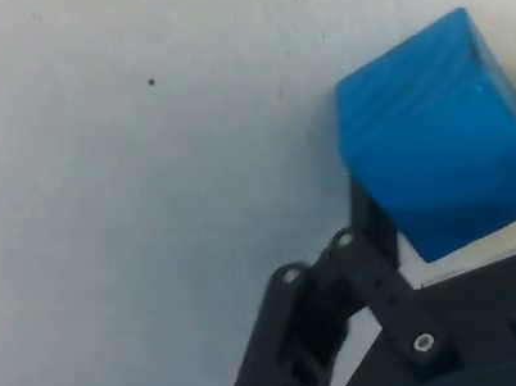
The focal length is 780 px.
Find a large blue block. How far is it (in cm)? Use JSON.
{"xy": [438, 141], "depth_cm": 22.2}
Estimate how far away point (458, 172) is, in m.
0.228
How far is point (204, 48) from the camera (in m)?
0.258
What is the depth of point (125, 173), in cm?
28.8
